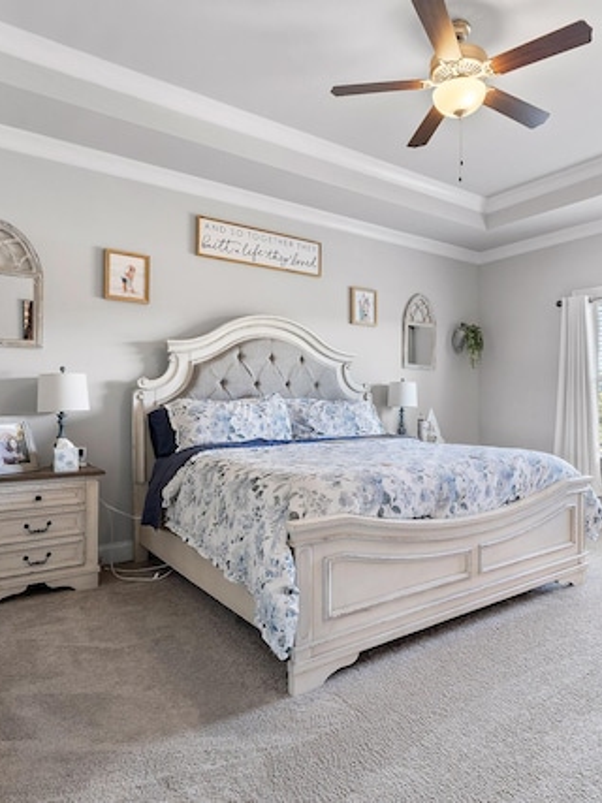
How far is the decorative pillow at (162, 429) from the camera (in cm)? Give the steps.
Edge pixels: (155, 408), (167, 456)
Real size ~ 31.2 cm
Size in pixels = sqrt((167 - 155)**2 + (456 - 408)**2) = 49 px
Focal length ~ 560 px
Distance from the camera = focal length * real size / size in pixels = 560 * 31.2 / 49 = 356.6 cm
